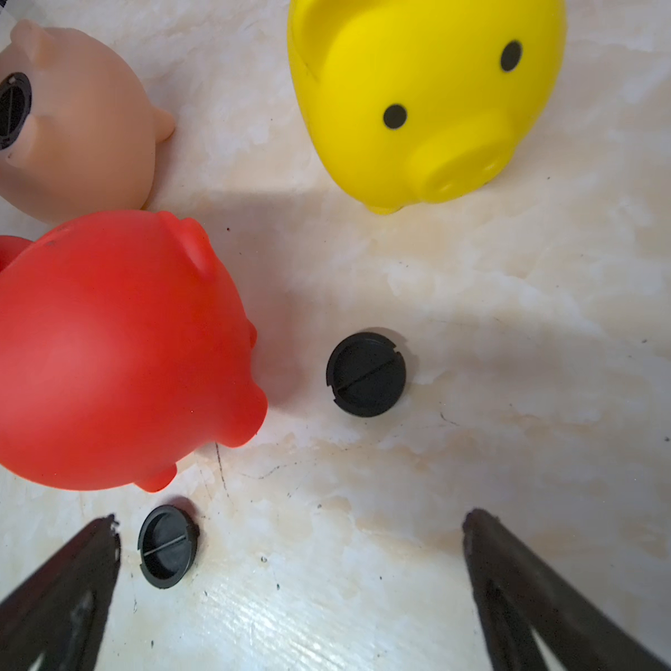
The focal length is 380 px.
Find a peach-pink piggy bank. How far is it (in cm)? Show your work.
Pixel: (80, 145)
Edges: (16, 207), (99, 41)
Span in pixels = sqrt((99 - 16)^2 + (207 - 41)^2) = 186 px
Real span: about 10.8 cm
Distance from the camera = focal length * real span / span in pixels = 380 * 10.8 / 186 = 22.1 cm
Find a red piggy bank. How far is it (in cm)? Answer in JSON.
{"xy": [114, 348], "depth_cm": 11.9}
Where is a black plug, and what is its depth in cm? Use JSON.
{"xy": [9, 111], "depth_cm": 22.0}
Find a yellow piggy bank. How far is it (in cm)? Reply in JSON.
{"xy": [424, 88], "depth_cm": 12.3}
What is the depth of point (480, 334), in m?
0.169
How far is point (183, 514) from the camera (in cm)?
19.8
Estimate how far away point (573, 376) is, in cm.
15.0
